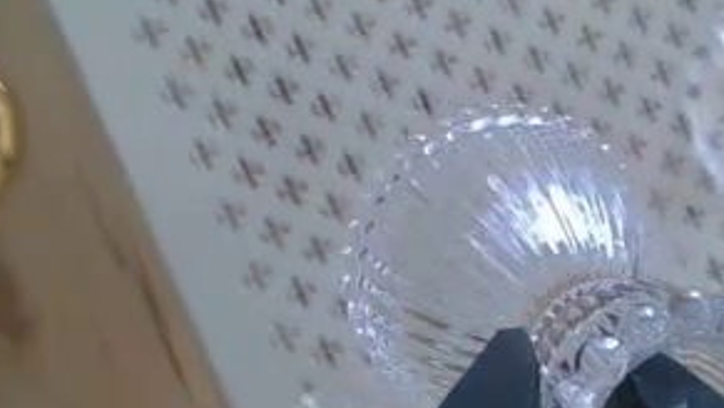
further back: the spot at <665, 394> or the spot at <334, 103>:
spot at <334, 103>
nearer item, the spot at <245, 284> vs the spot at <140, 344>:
spot at <245, 284>
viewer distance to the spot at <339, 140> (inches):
8.0
